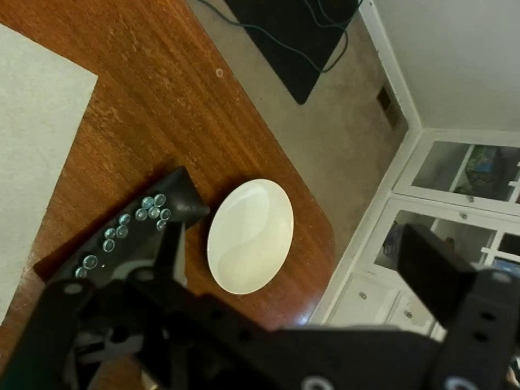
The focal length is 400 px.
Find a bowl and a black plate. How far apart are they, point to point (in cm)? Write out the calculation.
Bowl: at (250, 237), depth ~ 77.5 cm
Black plate: at (140, 239), depth ~ 61.5 cm
Offset in the image plane ~ 18.3 cm
Depth offset = 77.5 - 61.5 = 16.0 cm
Total distance = sqrt(offset in the image plane**2 + depth offset**2) = sqrt(18.3**2 + 16.0**2) = 24.3 cm
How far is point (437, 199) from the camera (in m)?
2.356
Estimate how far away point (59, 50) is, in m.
0.505
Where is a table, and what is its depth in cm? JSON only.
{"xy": [167, 116], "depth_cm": 61.8}
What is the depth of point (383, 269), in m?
2.308
